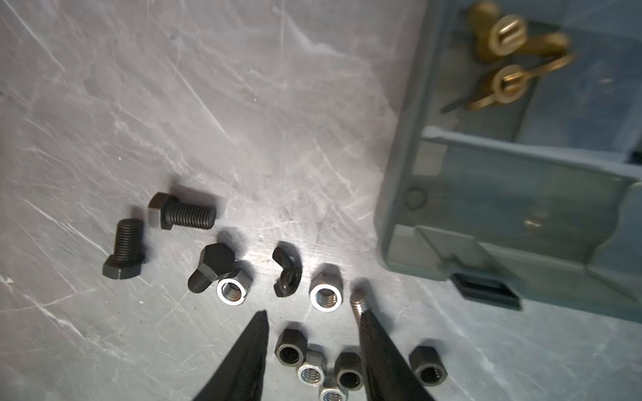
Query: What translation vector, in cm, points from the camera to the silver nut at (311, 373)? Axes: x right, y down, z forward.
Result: (-0.3, 14.3, 19.5)
